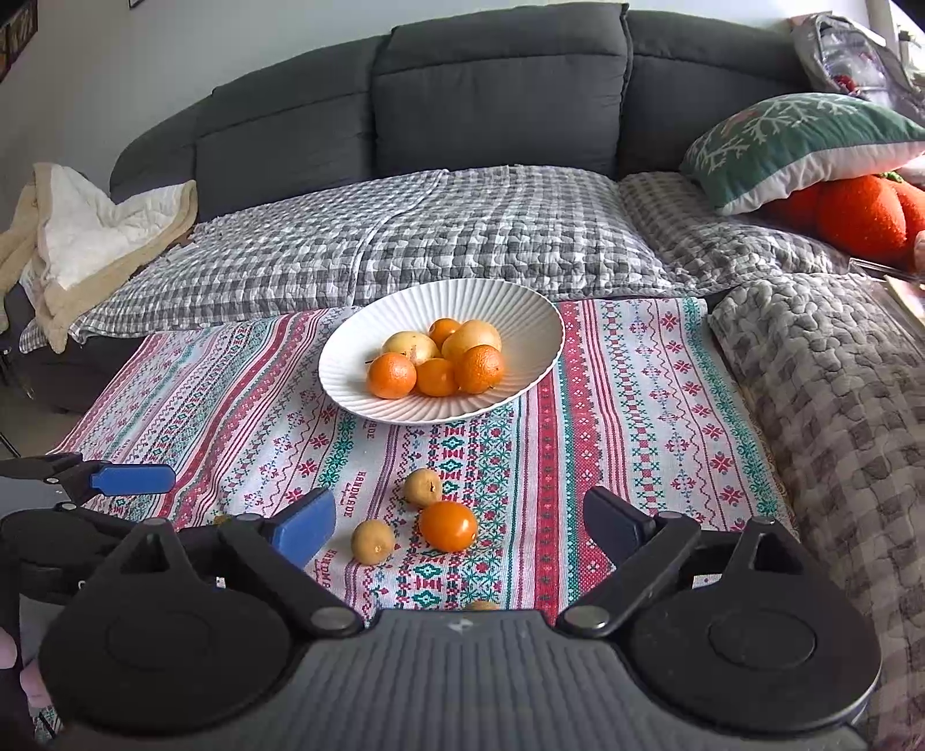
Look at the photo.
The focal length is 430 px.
Checking the cream blanket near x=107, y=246 against the white ribbed plate, the farther from the camera turns out to be the cream blanket.
Width-wise, the orange tomato near x=448, y=525 comes in at 3.5 cm.
The estimated depth of the tan fruit near x=374, y=541 from the camera is 23.7 cm.
The camera depth at the orange tomato near x=448, y=525 is 24.0 cm.
